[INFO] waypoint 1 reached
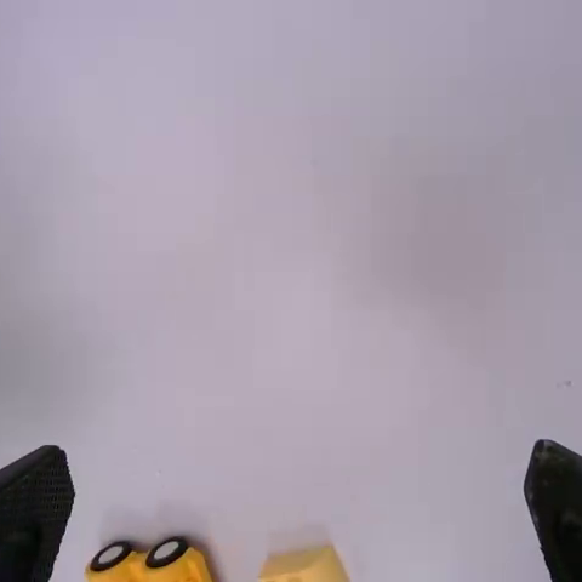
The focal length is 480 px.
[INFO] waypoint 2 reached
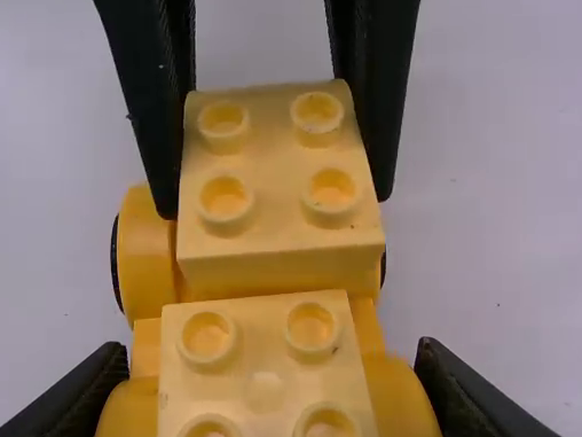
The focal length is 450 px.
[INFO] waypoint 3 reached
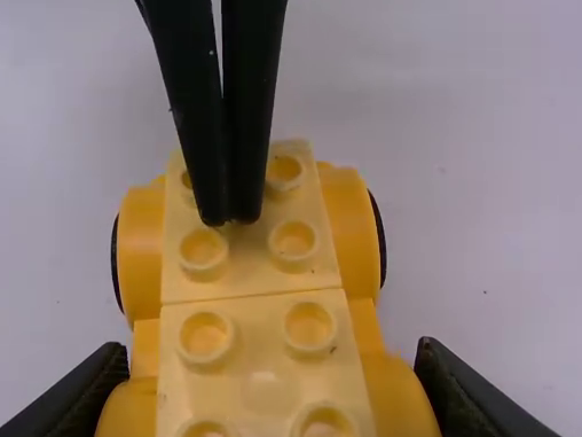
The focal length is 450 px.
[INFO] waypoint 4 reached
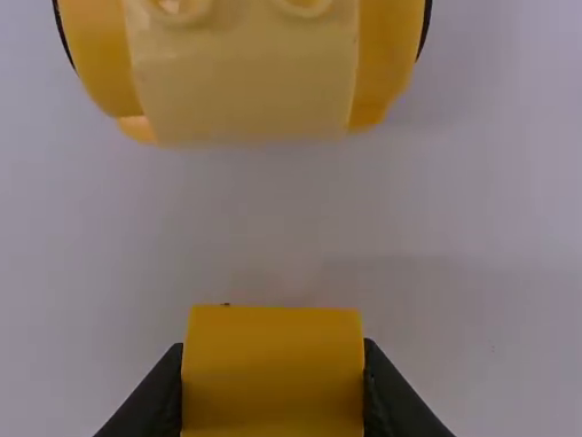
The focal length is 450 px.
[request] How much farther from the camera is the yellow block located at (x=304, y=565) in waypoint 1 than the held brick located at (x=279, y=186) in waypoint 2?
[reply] 20.5 cm
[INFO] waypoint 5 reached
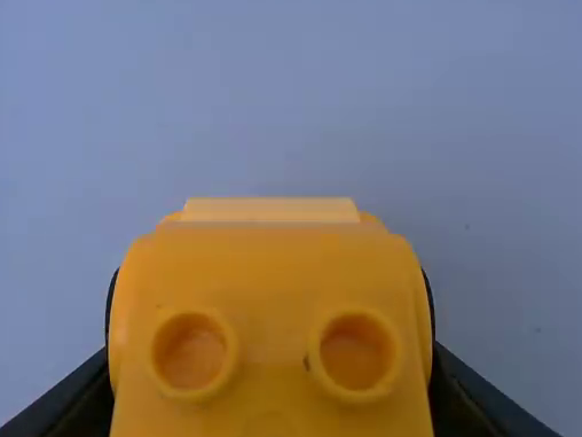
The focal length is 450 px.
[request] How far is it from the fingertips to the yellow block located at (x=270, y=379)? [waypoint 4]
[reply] ~1.5 cm
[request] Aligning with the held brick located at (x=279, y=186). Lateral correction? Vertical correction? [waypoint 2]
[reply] 0.2 cm right, 4.1 cm up
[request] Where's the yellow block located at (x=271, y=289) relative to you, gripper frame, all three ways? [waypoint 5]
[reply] 0.0 cm right, 3.1 cm up, 1.4 cm back
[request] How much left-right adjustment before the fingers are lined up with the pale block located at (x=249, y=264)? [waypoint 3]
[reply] 0.4 cm left
